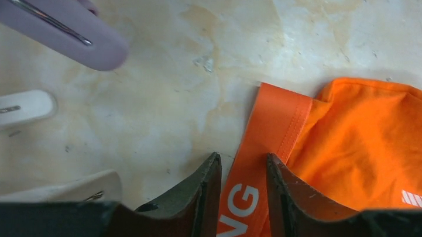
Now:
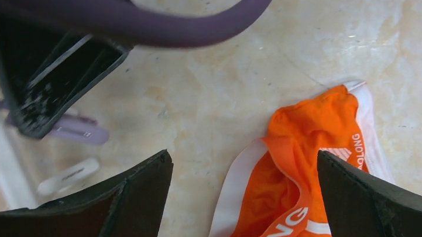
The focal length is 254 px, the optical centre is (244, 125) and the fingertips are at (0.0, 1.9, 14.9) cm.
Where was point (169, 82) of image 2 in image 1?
[233, 11]
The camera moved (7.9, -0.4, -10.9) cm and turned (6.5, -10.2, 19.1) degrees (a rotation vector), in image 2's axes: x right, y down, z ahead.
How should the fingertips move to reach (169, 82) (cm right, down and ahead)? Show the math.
Match in image 1: (233, 11)
Lens distortion: small
Corrected for the turn = (233, 11) rotated by (-6.5, 10.2, -19.1) degrees = (247, 46)
Disparity in x = 247 - 169 = 78 px
Pixels from centre = 247 - 244 = 3 px
Depth = (focal length * move right - pixels from centre * move ahead) / disparity = (254 * 7.9 - 3 * (-10.9)) / 78 = (2006.6 - (-32.7)) / 78 = 2039.3 / 78 = 26.1 cm
Right of the camera = (x - centre x) * depth / focal length = (169 - 244) * 26.1 / 254 = -7.7 cm
Down from the camera = (y - centre y) * depth / focal length = (82 - 125) * 26.1 / 254 = -4.4 cm
From the fingertips = (right, down, depth) - fingertips = (-7.7, -4.4, 26.1) - (0.0, 1.9, 14.9) = (-7.7, -6.3, 11.2) cm
Between the fingers? no
